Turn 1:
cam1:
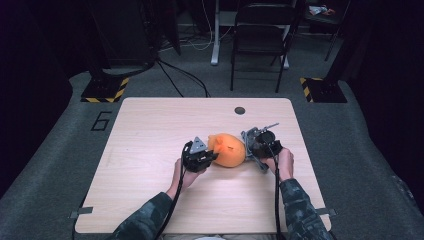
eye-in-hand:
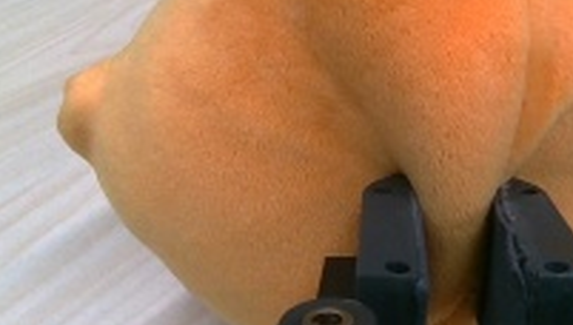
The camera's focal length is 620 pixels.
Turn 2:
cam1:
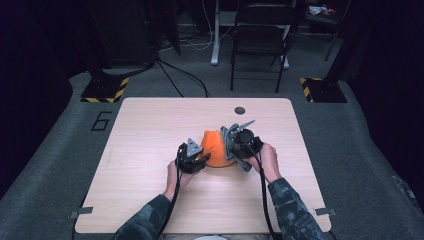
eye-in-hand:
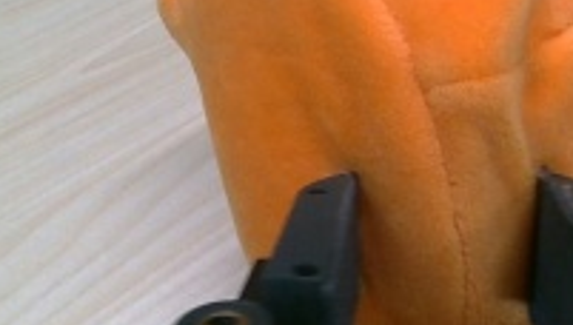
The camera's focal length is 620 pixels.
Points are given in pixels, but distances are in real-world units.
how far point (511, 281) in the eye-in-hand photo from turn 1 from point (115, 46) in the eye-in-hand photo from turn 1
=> Around 9.0 inches
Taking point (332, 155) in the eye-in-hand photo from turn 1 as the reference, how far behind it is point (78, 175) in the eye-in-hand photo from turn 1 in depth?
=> Around 5.0 inches
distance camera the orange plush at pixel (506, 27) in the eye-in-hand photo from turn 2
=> Around 4.1 inches
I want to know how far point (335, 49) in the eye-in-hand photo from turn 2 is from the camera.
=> Around 3.8 inches
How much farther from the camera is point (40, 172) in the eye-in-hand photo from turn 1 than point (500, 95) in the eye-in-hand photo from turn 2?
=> 5.4 inches
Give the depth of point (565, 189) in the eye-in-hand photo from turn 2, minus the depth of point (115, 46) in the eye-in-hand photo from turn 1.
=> -7.4 inches
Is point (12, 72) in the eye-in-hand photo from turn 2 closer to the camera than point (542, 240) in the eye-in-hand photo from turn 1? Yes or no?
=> No
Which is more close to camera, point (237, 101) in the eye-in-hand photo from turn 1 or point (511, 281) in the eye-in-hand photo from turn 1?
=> Point (511, 281) in the eye-in-hand photo from turn 1
